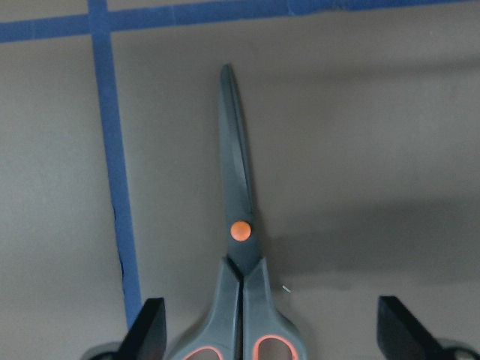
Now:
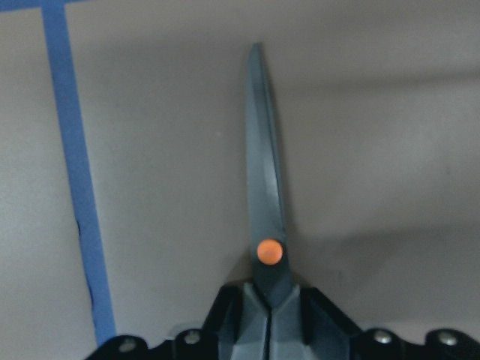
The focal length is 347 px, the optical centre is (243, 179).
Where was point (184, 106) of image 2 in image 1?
[203, 118]
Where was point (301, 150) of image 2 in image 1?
[297, 157]
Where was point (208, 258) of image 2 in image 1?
[218, 241]
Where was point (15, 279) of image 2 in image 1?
[61, 252]
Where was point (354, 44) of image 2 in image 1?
[342, 73]
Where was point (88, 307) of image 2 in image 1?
[119, 277]
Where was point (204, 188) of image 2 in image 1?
[217, 185]
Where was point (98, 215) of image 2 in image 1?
[130, 203]
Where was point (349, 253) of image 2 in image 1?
[333, 242]
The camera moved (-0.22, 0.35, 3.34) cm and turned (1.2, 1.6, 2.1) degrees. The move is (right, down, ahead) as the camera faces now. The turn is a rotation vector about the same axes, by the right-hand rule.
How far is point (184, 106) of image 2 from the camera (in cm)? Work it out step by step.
Match in image 1: (203, 118)
Lens distortion: small
Without the rotation = (203, 118) rotated by (-1.2, -1.6, -2.1) degrees = (191, 127)
Disparity in y = 127 − 106 = 21 px
Pixels from centre = 127 − 179 = -52 px
Depth = (focal length × move down − pixels from centre × move ahead) ÷ disparity = (347 × 0.35 − (-52) × 3.34) ÷ 21 = (121.45 − (-173.68)) ÷ 21 = 295.13 ÷ 21 = 14.1 cm
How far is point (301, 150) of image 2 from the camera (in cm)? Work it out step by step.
Match in image 1: (297, 157)
Lens distortion: small
Without the rotation = (297, 157) rotated by (-1.2, -1.6, -2.1) degrees = (286, 163)
Disparity in x = 286 − 301 = -15 px
Pixels from centre = 286 − 243 = 43 px
Depth = (focal length × move right − pixels from centre × move ahead) ÷ disparity = (347 × (-0.22) − 43 × 3.34) ÷ (-15) = (-76.34 − 143.62) ÷ (-15) = -219.96 ÷ (-15) = 14.7 cm
